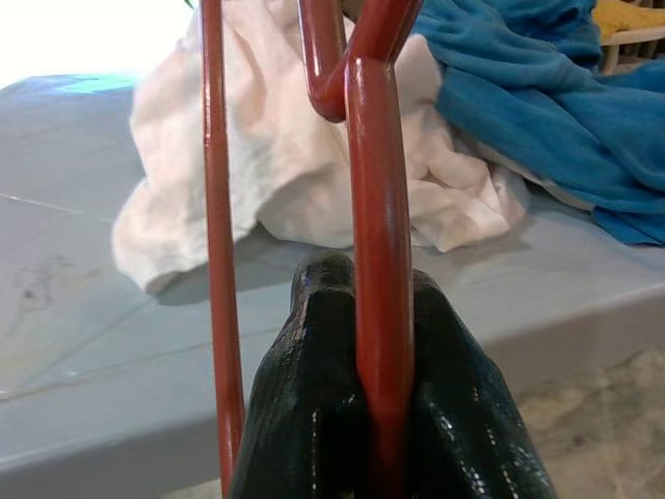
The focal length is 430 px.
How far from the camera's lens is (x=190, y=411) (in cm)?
13.6

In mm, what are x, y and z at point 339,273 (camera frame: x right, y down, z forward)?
(0, 4, 76)

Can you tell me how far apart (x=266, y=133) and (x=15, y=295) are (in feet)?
0.446

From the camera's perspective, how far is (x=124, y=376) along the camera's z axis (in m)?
0.148

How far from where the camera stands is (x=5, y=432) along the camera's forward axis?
0.431 ft

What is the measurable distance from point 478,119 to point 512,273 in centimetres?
8.7

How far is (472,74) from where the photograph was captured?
0.756ft

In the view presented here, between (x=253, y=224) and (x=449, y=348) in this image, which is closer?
(x=449, y=348)

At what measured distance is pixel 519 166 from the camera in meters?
0.237

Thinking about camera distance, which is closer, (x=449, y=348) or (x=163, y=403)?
(x=449, y=348)

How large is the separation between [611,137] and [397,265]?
21.6 centimetres

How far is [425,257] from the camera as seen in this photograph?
0.204 metres

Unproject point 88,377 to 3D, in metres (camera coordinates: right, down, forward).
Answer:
(-0.089, 0.046, 0.149)

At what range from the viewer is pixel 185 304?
178mm

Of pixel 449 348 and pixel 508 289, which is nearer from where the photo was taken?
pixel 449 348

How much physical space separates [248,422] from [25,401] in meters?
0.128

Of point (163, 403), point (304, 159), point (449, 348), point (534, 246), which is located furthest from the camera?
point (534, 246)

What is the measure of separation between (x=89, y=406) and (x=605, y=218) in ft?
0.834

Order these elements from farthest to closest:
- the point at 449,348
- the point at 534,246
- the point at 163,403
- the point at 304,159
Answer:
the point at 534,246
the point at 304,159
the point at 163,403
the point at 449,348

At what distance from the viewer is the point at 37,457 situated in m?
0.128

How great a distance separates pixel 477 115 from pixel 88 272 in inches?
8.34

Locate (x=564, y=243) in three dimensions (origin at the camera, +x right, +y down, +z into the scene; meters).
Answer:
(0.113, -0.003, 0.210)

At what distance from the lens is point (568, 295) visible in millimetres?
183
